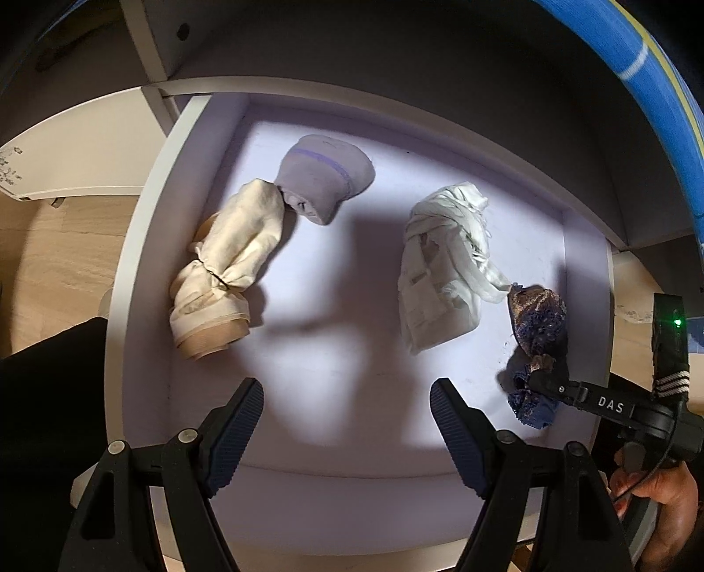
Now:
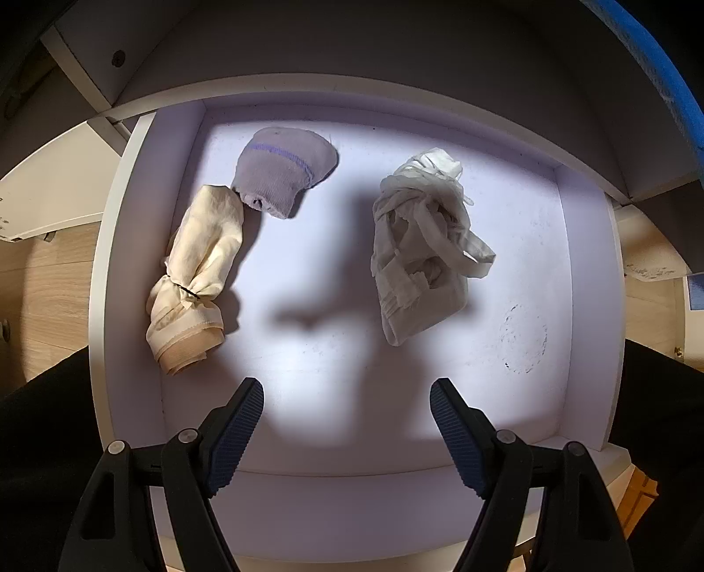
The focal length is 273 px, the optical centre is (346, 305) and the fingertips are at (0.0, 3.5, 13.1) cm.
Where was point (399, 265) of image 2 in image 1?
[429, 284]
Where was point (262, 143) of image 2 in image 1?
[310, 149]
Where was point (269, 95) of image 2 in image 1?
[316, 103]
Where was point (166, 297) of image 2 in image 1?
[197, 283]
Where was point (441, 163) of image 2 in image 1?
[471, 197]
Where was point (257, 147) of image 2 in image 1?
[305, 152]
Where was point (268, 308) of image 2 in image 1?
[294, 307]
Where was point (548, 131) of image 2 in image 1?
[563, 179]
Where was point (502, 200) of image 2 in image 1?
[513, 235]
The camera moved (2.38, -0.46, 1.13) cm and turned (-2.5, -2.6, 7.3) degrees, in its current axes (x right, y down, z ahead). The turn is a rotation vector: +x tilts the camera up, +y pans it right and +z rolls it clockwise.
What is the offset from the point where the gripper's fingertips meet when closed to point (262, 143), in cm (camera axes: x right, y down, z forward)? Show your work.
Same point in image 1: (310, 149)
Lens distortion: too large to triangulate
Depth ~ 16.2 cm
Right of the camera ~ -6.0 cm
Down from the camera ~ -11.5 cm
From the fingertips = (right, down, depth) - fingertips = (-6.0, -11.5, 16.2) - (0.0, 3.5, 13.1) = (-6.0, -15.0, 3.1) cm
Would closing now pinch that exact spot? no
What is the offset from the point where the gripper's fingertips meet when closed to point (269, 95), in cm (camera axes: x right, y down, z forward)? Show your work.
Same point in image 1: (316, 103)
Lens distortion: too large to triangulate
Depth ~ 17.6 cm
Right of the camera ~ -6.7 cm
Down from the camera ~ -18.1 cm
From the fingertips = (right, down, depth) - fingertips = (-6.7, -18.1, 17.6) - (0.0, 3.5, 13.1) = (-6.7, -21.6, 4.5) cm
Would closing now pinch that exact spot? no
